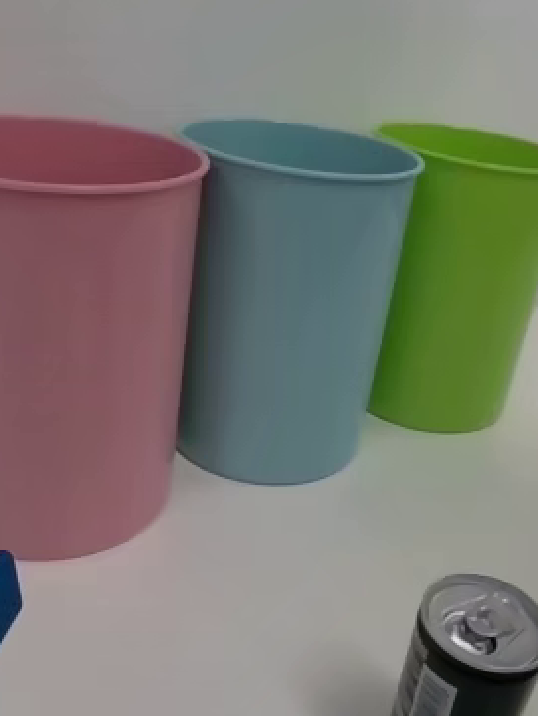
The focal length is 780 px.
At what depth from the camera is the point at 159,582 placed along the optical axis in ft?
1.487

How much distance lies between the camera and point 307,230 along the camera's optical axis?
46.1 cm

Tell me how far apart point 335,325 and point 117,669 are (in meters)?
0.237

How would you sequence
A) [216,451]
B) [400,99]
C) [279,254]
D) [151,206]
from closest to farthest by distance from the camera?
[151,206], [279,254], [216,451], [400,99]

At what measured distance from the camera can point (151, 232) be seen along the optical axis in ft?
1.291

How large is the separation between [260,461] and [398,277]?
17.6 centimetres

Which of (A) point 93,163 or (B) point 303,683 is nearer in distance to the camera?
(B) point 303,683

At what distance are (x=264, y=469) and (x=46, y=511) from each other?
0.156 m

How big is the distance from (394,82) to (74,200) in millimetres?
373

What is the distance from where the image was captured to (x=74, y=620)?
16.66 inches

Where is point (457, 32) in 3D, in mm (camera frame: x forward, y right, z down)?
(651, 162, -278)

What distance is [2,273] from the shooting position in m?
0.378

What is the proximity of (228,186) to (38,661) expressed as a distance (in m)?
0.276

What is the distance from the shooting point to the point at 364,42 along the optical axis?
605mm

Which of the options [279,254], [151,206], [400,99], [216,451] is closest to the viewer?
[151,206]

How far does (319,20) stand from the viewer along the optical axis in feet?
1.885

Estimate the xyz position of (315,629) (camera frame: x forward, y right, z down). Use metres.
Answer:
(0.431, 0.026, 0.151)

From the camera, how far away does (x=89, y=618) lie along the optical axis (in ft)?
1.396

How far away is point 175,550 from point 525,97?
54.1cm

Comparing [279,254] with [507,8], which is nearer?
[279,254]

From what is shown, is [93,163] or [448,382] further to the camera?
[448,382]

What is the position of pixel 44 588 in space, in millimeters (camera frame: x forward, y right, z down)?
(441, -124, 128)

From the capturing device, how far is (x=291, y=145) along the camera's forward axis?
1.912 feet
